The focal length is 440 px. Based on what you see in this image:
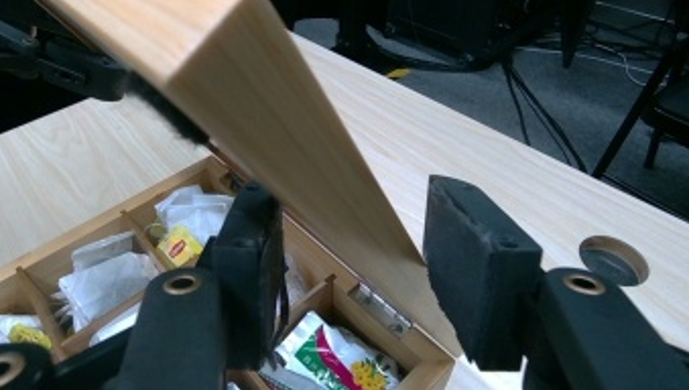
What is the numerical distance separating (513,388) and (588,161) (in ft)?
4.291

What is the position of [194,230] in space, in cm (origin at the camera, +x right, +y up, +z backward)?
(-10.4, -2.4, -30.0)

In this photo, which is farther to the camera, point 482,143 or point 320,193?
point 482,143

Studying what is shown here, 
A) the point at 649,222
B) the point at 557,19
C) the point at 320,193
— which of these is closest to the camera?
the point at 320,193

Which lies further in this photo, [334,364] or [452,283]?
[334,364]

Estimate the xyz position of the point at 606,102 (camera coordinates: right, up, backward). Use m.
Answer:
(0.940, 0.334, -1.633)

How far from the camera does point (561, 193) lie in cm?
42.3

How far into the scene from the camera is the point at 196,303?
6.1 centimetres

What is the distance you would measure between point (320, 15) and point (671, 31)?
148.3 centimetres

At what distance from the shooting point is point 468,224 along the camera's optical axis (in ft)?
0.257

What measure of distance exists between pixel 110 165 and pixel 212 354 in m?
0.458

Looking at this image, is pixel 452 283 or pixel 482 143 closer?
pixel 452 283

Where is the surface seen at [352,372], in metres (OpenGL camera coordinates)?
(0.004, -0.094, -0.239)

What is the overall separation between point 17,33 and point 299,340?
21.6 cm

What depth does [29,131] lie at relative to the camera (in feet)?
1.598

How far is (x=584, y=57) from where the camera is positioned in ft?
6.101

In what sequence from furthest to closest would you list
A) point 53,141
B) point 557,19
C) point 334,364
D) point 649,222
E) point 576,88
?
1. point 557,19
2. point 576,88
3. point 53,141
4. point 649,222
5. point 334,364

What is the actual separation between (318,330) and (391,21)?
1733 millimetres

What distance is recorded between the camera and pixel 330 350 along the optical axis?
0.246m

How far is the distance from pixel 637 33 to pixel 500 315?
7.824 feet

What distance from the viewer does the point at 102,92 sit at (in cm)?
22.5

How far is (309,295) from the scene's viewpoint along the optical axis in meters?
0.255

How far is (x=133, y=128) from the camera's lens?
0.489 m
